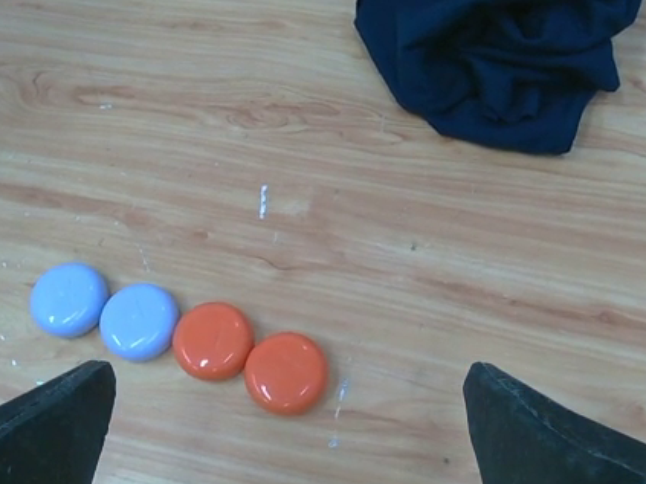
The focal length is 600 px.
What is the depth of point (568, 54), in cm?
37.9
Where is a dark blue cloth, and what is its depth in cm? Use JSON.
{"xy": [489, 34], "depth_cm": 37.6}
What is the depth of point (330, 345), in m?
0.367
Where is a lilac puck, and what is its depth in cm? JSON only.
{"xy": [67, 298], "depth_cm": 37.3}
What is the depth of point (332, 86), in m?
0.442
